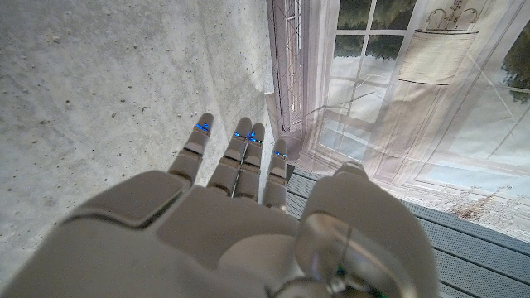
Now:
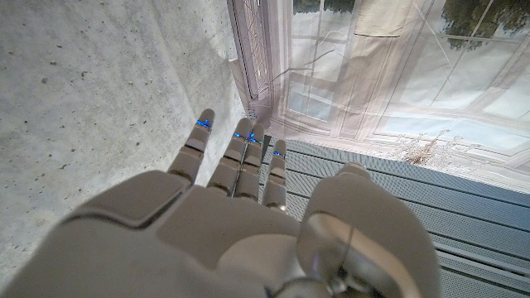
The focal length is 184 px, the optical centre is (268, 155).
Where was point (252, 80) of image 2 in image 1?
[286, 113]
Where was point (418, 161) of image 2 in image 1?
[468, 216]
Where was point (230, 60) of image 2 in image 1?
[266, 93]
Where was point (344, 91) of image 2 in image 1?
[383, 133]
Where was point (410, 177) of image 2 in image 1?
[452, 227]
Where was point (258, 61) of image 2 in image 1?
[294, 97]
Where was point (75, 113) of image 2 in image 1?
[131, 143]
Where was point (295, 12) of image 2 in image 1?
[335, 55]
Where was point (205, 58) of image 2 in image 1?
[244, 91]
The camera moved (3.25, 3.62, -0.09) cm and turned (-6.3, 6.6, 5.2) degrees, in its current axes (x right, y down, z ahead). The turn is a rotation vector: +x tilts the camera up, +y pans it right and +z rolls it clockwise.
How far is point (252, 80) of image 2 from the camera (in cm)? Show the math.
In image 1: (286, 113)
Lens distortion: small, but non-square pixels can throw off triangulation
Estimated depth ≈ 74.9 cm
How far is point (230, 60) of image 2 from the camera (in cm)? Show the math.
In image 1: (266, 93)
Lens distortion: small, but non-square pixels can throw off triangulation
Estimated depth ≈ 84.7 cm
